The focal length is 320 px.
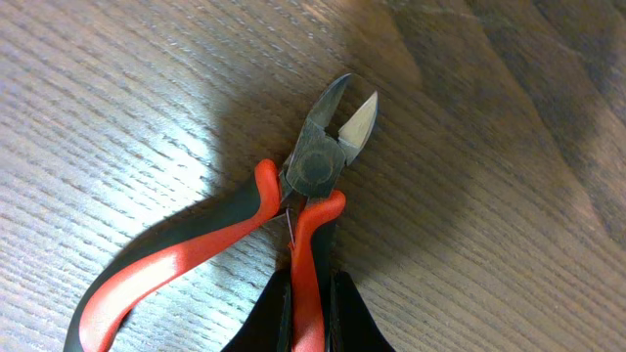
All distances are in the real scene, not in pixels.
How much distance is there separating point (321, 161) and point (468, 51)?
4.6 centimetres

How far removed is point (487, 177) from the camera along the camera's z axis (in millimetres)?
90

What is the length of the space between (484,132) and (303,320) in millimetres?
70

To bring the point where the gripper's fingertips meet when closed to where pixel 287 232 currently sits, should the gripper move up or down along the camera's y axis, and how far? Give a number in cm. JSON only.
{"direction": "up", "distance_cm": 1.8}

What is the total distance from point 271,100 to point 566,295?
115mm

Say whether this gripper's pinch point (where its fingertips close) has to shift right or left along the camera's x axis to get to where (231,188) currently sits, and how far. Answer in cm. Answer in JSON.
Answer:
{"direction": "left", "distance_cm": 2.2}

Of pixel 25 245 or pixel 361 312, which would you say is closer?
pixel 361 312

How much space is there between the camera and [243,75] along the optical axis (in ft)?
0.26

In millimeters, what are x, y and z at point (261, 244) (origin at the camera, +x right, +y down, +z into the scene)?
(-16, 20, 93)

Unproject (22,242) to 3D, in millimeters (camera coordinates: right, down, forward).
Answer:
(-83, 18, 89)

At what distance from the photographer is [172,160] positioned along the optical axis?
84mm

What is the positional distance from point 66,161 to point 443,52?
0.10 metres

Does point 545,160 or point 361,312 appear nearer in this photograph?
point 361,312

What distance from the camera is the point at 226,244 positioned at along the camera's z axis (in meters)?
0.09

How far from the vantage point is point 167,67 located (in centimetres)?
7.6

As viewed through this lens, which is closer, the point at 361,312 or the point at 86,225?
the point at 361,312

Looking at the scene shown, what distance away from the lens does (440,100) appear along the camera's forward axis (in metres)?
0.08

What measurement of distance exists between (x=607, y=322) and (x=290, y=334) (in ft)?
0.37

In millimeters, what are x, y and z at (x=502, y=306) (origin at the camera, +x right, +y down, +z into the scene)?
(62, 43, 105)

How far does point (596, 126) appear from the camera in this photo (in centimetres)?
8.7

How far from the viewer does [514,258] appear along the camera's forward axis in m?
0.10

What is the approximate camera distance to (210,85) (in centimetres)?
7.8

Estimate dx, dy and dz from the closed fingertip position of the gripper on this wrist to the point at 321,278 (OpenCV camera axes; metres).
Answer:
(0.003, -0.005, -0.004)

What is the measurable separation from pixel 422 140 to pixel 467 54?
0.02 meters

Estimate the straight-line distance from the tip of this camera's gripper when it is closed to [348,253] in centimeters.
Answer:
1.5
